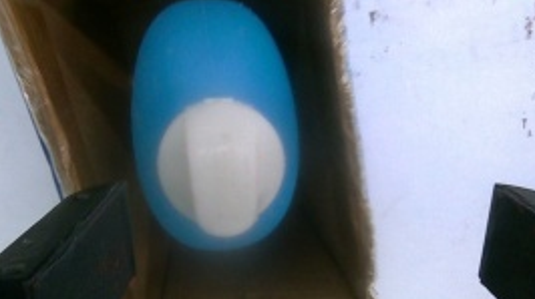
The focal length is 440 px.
Width across the white cap at (220,157), please. Answer in centimeters. Leave out the unit.
3.4
